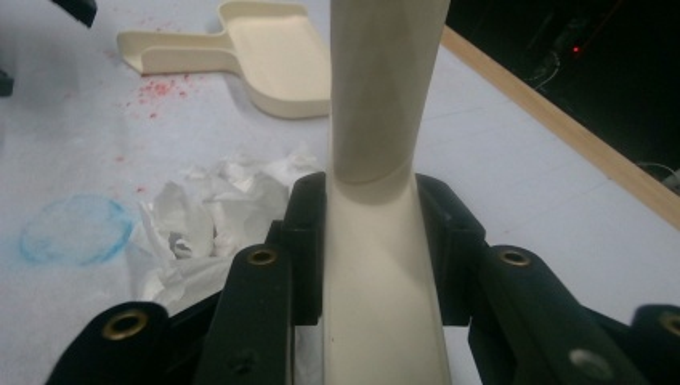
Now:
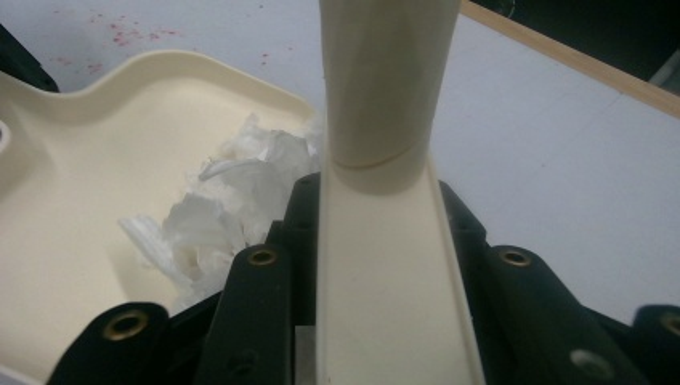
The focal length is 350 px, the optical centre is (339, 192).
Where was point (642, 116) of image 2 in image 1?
[622, 205]
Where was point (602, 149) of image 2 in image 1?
[570, 229]
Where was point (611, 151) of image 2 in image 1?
[579, 232]
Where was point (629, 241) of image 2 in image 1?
hidden
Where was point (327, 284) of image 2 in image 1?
moved
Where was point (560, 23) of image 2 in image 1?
[601, 93]
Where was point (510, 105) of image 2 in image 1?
[495, 169]
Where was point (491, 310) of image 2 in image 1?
on the gripper
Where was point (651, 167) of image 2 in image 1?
[613, 256]
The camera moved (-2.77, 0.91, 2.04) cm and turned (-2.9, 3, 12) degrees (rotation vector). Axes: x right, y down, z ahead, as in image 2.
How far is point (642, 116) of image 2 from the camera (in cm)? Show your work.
Same point in image 1: (622, 205)
Lens distortion: small
Corrected for the turn = (622, 205) rotated by (2.9, -3, -12) degrees = (589, 132)
Disparity in x = 589 - 642 = -53 px
Pixels from centre = 589 - 339 = 250 px
Depth = (focal length × move right - pixels from centre × move ahead) / disparity = (350 × (-2.77) - 250 × 2.04) / (-53) = (-969.5 - 510) / (-53) = -1479.5 / (-53) = 27.9 cm
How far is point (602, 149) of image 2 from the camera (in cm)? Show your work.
Same point in image 1: (570, 229)
Lens distortion: small
Corrected for the turn = (570, 229) rotated by (2.9, -3, -12) degrees = (545, 165)
Disparity in x = 545 - 602 = -57 px
Pixels from centre = 545 - 339 = 206 px
Depth = (focal length × move right - pixels from centre × move ahead) / disparity = (350 × (-2.77) - 206 × 2.04) / (-57) = (-969.5 - 420.24) / (-57) = -1389.74 / (-57) = 24.4 cm
